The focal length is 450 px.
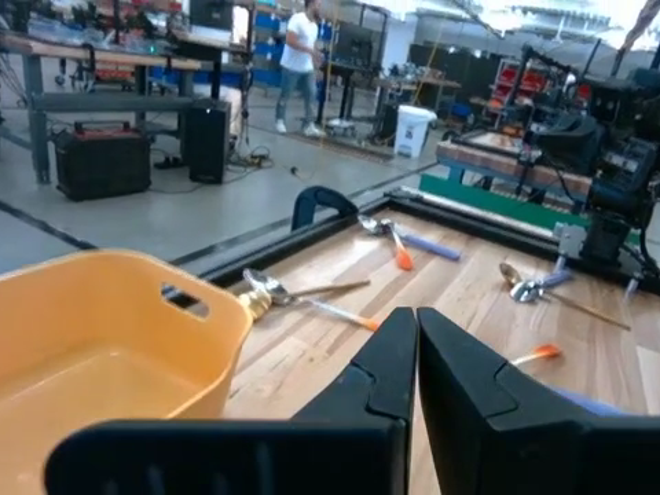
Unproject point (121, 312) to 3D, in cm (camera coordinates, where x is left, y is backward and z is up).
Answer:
(15.5, -35.0, -4.9)

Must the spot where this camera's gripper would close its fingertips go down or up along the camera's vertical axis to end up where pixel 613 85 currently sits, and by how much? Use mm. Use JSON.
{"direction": "up", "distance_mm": 218}

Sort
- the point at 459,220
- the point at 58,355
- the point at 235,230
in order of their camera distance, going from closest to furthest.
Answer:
the point at 58,355
the point at 459,220
the point at 235,230

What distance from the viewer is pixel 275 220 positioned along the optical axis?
126.26 inches

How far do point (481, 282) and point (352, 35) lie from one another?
506.5cm

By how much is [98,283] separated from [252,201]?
3.22m

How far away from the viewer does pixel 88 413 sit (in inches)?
11.76

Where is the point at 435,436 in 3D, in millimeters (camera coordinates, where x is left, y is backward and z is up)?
(-20, -83, -36)

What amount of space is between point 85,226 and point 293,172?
79.60 inches

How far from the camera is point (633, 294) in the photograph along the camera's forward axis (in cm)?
60.8

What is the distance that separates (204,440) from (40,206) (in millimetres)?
3293

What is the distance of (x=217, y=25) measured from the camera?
4.07 metres

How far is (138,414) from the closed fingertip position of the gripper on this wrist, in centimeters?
26.2

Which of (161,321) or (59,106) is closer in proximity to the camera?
(161,321)

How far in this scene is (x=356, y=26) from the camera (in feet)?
16.33

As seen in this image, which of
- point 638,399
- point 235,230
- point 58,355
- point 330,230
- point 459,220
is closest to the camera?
point 58,355

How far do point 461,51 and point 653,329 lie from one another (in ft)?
15.86

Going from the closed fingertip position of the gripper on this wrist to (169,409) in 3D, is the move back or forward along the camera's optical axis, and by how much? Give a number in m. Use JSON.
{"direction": "forward", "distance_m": 0.204}

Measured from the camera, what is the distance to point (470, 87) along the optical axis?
4.74 metres

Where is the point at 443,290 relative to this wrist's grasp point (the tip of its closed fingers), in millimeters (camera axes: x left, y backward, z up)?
(-119, -433, -34)

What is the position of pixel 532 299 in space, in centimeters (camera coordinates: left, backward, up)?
(-26.3, -55.3, -6.7)

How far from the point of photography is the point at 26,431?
11.03 inches

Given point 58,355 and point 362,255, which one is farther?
point 362,255

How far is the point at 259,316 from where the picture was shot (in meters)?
0.43

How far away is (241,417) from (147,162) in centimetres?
331.1

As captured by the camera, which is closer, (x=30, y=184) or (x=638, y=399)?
(x=638, y=399)

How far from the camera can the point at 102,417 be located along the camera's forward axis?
0.30m
